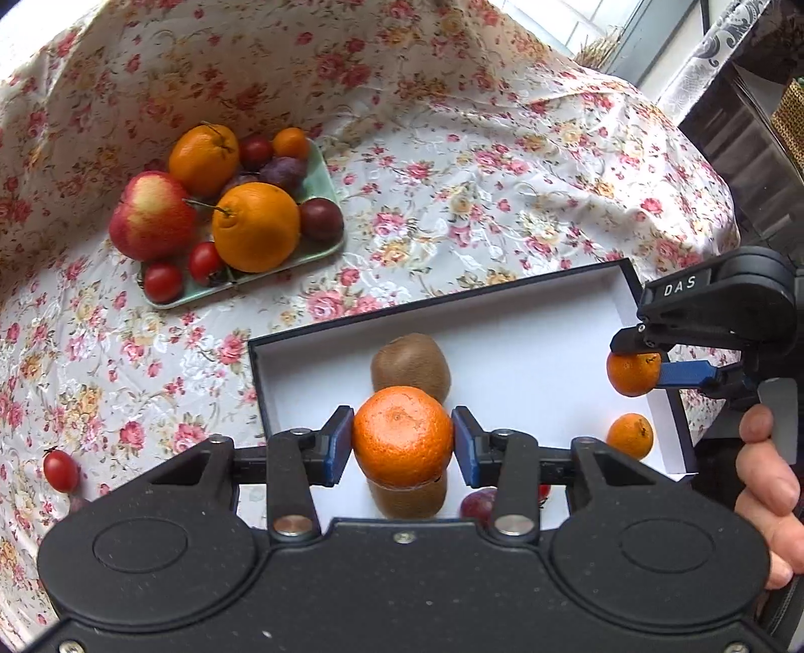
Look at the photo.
(1) Who's closer to the camera, the mandarin at [403, 429] or the tray at [526, 345]?
Solution: the mandarin
(2) Could you tell me whether the mandarin at [403, 429] would fit into a gap 0.086 m wide? Yes or no?
Solution: yes
(3) What is the distance between the camera and the tomato at [163, 284] (m)?
Solution: 0.25 m
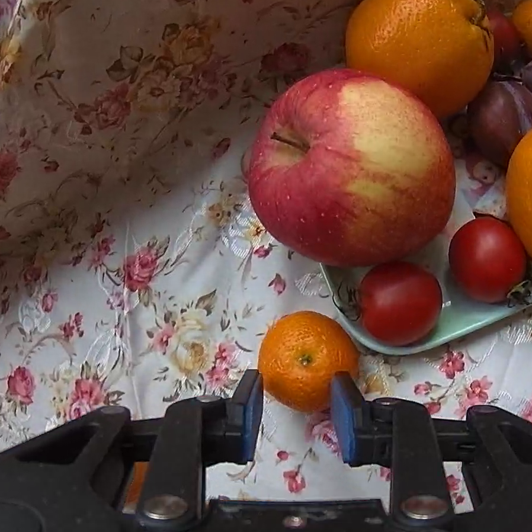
(4) Who's closer to the camera, the green tray or the apple at [349, 179]?
Solution: the apple
(5) Could you tell me whether the apple at [349, 179] would fit into a gap 0.05 m wide? Yes or no?
Solution: no
(6) What is the distance between the camera and the red cherry tomato at [399, 297] (m)?
Solution: 0.16 m
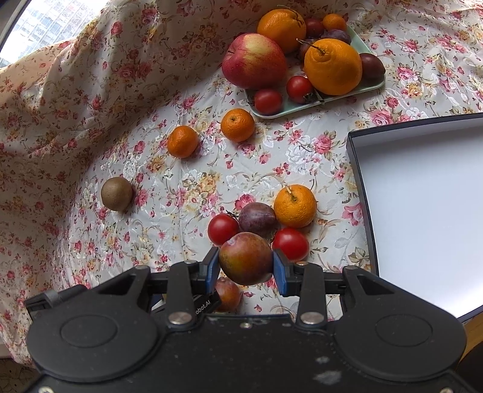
(7) Could you tell me whether the orange at [295, 203] would fit into a gap 0.06 m wide? Yes or no?
Solution: yes
(8) What is the distance between the camera and the orange at [295, 203] (m)?
Solution: 0.21 m
